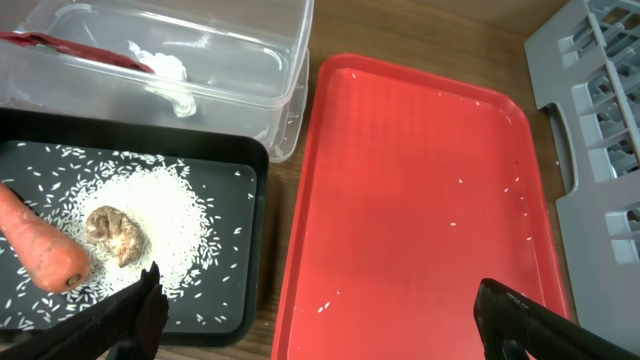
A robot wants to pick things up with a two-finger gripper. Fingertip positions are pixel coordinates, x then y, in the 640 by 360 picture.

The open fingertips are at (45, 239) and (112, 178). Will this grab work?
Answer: No

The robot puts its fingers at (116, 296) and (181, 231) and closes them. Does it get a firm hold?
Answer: No

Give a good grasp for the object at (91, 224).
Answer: [[93, 264], [145, 214]]

